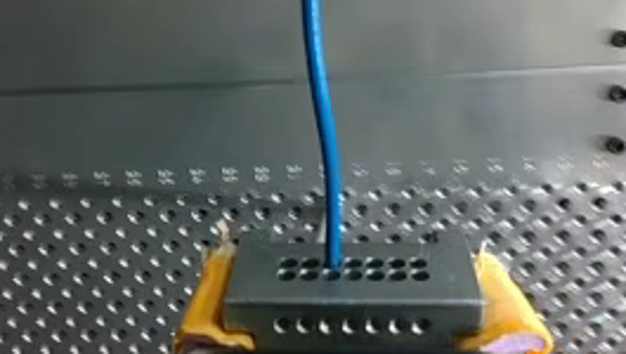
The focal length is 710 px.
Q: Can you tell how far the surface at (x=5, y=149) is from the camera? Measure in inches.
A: 17.6
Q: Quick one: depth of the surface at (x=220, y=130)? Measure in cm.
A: 42.8
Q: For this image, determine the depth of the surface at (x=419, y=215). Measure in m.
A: 0.426
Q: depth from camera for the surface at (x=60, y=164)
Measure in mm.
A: 445
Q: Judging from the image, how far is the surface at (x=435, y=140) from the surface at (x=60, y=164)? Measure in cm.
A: 22.9
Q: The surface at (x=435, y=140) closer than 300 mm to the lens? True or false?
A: false
